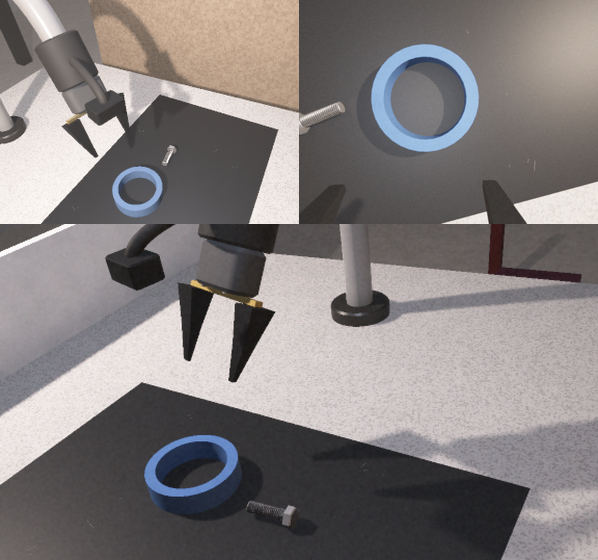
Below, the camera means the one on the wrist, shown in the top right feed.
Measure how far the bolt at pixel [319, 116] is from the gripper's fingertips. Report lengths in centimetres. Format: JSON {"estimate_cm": 14.9}
